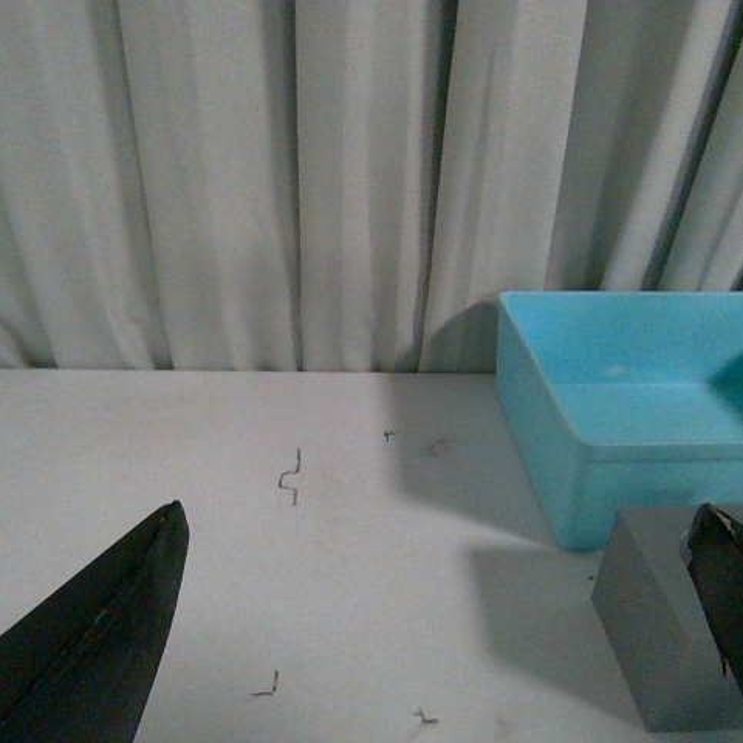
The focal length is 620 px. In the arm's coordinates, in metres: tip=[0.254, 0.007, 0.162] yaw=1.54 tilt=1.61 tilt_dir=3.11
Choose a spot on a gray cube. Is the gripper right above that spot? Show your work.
Gray cube: pixel (646, 545)
Where the gripper would land: below the picture
Error right in the picture: about 0.149 m
Error up in the picture: about 0.175 m
Picture right, in the arm's axes = (cos(yaw), sin(yaw)) = (cos(1.54), sin(1.54)) = (0.031, 1.000)
Picture up, in the arm's axes = (-sin(yaw), cos(yaw)) = (-1.000, 0.031)
Move = error right * picture right + error up * picture up = 0.149 * (0.031, 1.000) + 0.175 * (-1.000, 0.031) = (-0.170, 0.154) m
Goal = tip + move = (0.254, 0.007) + (-0.170, 0.154) = (0.084, 0.161) m
Distance to move = sqrt((-0.170)^2 + 0.154^2) = 0.229 m
Lined up (within 0.02 m)? 0.229 >= 0.02, so no
